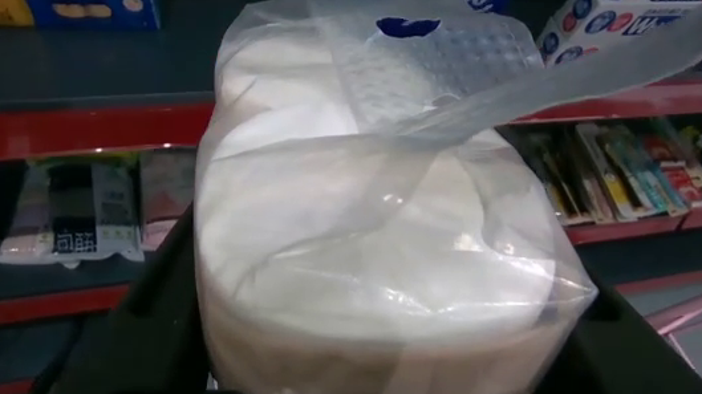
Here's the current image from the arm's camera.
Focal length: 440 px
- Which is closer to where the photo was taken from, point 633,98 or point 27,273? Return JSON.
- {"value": "point 633,98"}
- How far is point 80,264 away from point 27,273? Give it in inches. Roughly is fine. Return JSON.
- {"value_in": 3}
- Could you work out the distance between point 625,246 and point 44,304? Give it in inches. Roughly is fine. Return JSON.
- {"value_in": 58}
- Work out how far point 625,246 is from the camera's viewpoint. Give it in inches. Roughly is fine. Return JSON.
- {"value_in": 53}
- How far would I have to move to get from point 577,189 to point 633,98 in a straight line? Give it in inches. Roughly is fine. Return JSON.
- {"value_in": 19}
